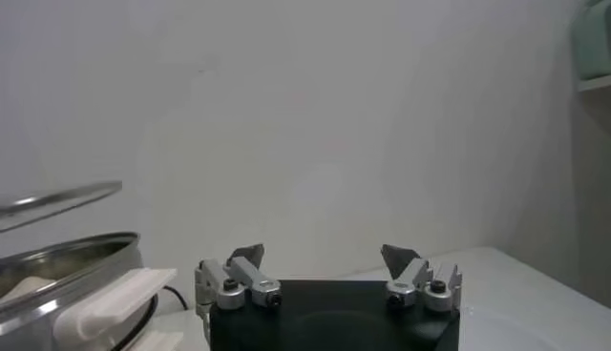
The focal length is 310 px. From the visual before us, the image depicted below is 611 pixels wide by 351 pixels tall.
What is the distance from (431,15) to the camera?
589 mm

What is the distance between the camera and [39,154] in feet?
2.014

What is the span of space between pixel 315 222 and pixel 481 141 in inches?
14.42

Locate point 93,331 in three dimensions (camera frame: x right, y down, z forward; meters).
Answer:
(-0.143, 0.102, 0.205)

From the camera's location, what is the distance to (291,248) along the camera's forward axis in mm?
628

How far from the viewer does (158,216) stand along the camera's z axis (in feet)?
2.049

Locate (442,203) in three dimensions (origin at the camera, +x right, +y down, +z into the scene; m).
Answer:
(0.268, 0.054, 0.626)

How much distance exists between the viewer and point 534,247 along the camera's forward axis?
25.33 inches

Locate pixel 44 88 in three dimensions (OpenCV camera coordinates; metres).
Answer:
(-0.516, -0.173, 0.604)

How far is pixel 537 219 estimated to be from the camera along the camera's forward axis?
638 millimetres

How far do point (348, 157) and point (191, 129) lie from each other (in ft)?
1.029

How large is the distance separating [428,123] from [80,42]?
0.692 metres

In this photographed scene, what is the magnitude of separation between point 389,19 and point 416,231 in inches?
16.32

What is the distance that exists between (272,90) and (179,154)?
0.224 m

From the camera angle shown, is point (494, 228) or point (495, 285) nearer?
point (495, 285)

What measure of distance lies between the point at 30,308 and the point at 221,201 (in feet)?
1.403

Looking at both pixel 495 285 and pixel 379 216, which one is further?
pixel 379 216

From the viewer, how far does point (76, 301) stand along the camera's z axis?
21.7cm

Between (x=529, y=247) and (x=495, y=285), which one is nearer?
(x=495, y=285)

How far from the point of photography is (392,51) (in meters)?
0.595

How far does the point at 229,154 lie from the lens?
615 millimetres
